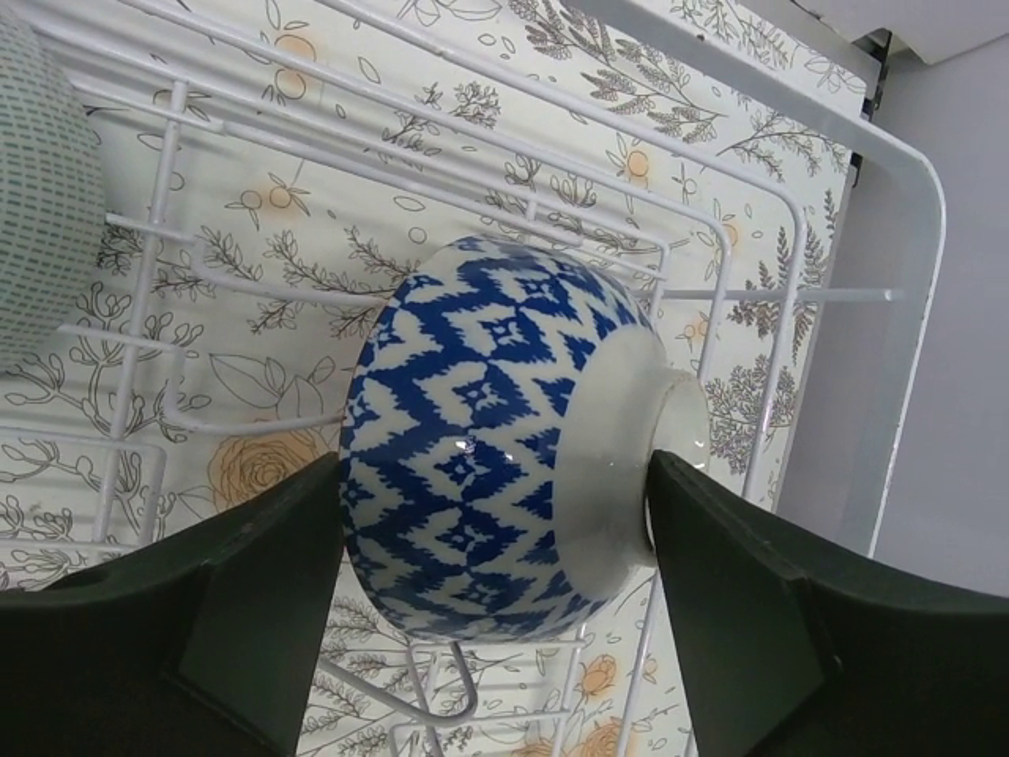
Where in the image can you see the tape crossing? tape crossing not found
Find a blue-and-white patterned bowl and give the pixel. 491,393
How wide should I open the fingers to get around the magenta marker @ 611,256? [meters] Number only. no magenta marker in this image
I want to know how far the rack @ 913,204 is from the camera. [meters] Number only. 0.167
